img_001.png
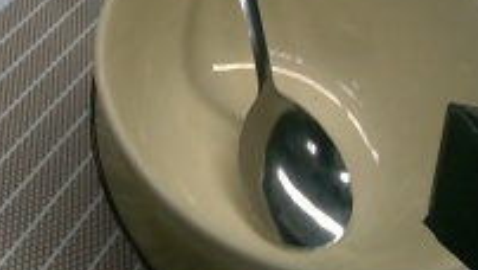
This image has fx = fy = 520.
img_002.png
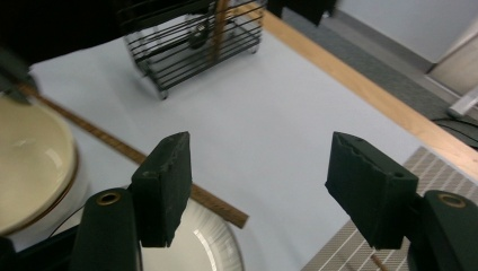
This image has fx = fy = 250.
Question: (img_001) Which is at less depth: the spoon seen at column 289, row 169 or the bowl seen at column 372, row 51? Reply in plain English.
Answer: Closer: the spoon

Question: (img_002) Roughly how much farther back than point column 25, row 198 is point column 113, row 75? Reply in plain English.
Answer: 15.8 centimetres more distance.

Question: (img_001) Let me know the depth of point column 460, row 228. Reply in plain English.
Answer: It's about 9.4 centimetres away.

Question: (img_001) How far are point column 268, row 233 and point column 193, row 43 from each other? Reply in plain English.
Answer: 7.2 centimetres or so.

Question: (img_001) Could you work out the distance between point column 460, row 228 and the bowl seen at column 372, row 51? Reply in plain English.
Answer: Just about 11.2 centimetres.

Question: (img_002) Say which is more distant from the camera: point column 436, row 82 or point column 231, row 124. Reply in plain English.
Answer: Farther: point column 436, row 82

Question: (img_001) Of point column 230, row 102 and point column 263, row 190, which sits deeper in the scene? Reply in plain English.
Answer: Point column 230, row 102 sits farther back.

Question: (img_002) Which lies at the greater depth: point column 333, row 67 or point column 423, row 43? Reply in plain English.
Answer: I think point column 423, row 43.

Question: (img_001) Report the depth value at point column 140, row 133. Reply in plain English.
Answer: Roughly 16.1 centimetres from the viewpoint.

